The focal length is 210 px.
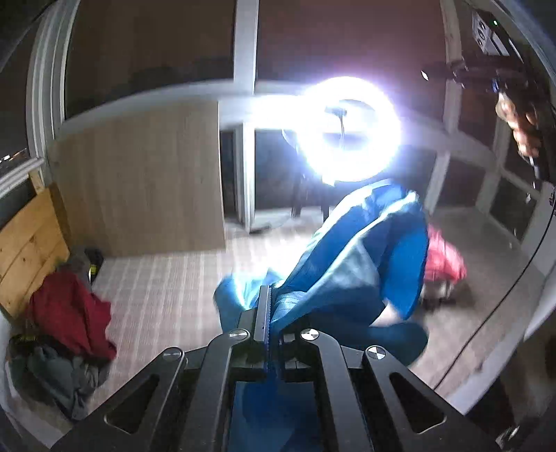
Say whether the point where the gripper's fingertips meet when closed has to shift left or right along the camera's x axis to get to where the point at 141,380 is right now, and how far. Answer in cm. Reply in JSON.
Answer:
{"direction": "left", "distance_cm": 4.2}

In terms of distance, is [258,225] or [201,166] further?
[258,225]

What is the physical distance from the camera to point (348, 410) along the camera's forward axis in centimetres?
3.9

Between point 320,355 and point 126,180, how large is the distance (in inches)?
24.63

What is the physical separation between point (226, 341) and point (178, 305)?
0.439m

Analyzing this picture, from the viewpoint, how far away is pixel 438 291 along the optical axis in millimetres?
454

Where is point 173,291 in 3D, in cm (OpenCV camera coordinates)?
(-25.2, 14.3, 46.9)

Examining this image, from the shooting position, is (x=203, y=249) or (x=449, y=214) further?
(x=449, y=214)

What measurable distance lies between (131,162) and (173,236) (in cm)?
25.2

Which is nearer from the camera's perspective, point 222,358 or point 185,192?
point 222,358

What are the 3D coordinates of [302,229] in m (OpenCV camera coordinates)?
(0.089, -0.012, 0.723)

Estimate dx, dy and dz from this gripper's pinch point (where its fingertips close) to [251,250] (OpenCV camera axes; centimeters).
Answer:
(-7.3, 1.5, 48.9)

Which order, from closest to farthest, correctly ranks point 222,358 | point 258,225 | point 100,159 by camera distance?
point 222,358, point 100,159, point 258,225

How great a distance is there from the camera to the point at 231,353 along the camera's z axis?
6.5 cm

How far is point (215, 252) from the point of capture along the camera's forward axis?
0.602 m

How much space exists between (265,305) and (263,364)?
3.5 cm

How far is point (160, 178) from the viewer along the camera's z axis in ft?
1.662

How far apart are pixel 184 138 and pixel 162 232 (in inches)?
10.97

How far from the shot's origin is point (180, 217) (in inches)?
22.60

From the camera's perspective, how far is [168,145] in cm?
47.5

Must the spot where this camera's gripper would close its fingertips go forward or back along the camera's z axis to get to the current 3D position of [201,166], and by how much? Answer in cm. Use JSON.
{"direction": "forward", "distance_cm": 39.9}

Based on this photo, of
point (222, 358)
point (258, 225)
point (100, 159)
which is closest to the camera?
point (222, 358)

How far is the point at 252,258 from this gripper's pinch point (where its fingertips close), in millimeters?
465

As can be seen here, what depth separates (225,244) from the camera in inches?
25.22

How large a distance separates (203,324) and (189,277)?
0.153 meters

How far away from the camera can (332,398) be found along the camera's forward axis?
44mm

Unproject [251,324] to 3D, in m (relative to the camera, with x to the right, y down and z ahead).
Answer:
(-0.011, 0.039, 0.085)
